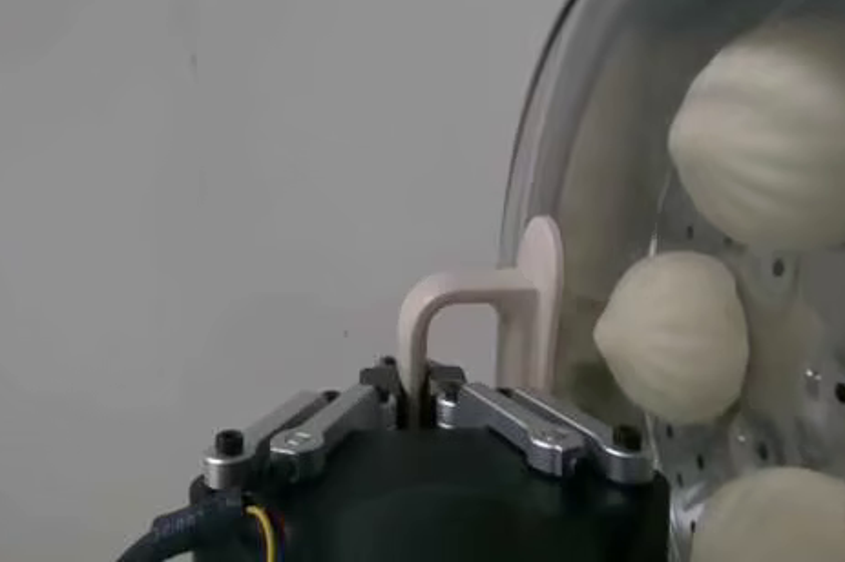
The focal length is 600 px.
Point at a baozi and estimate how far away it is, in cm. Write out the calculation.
Pixel: (796, 117)
Endpoints: (765, 246), (817, 19)
Span in the image = √((817 - 765)² + (246 - 19)²) = 233 px
True span ≈ 7.5 cm
Distance = focal length · true span / span in the image = 600 · 7.5 / 233 = 19.3 cm
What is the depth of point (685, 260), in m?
0.269
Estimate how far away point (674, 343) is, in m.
0.253
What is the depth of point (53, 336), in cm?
52.0
